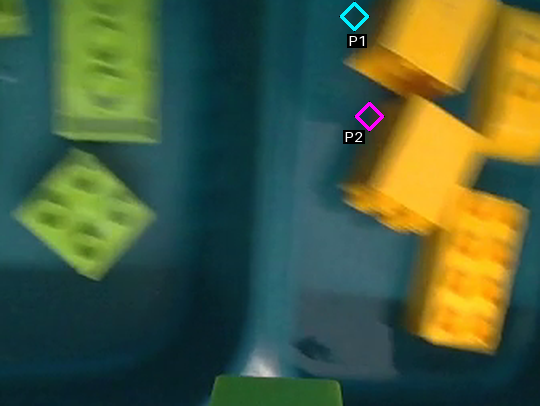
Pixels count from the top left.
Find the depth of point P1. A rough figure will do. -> 264 mm
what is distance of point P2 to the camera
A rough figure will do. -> 266 mm
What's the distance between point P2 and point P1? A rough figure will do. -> 40 mm
